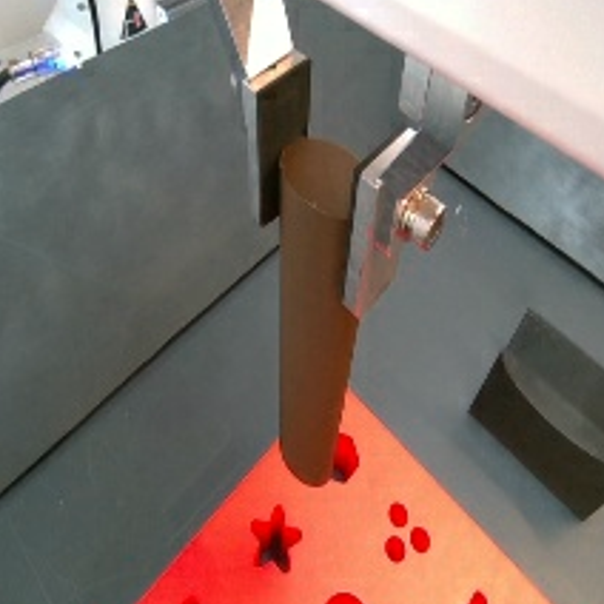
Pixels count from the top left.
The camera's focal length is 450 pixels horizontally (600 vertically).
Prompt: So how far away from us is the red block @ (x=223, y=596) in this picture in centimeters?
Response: approximately 29.3 cm

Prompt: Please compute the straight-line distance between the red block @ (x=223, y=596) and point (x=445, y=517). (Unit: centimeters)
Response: approximately 16.9 cm

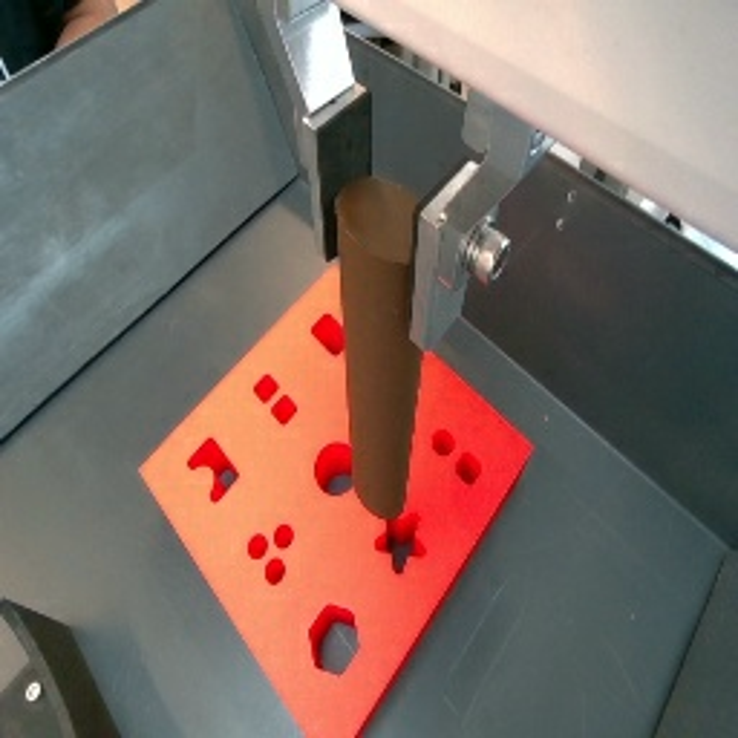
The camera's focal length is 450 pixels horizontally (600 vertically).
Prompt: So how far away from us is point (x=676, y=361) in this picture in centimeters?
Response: approximately 34.6 cm

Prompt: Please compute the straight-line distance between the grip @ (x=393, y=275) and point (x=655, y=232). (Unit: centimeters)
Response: approximately 28.7 cm

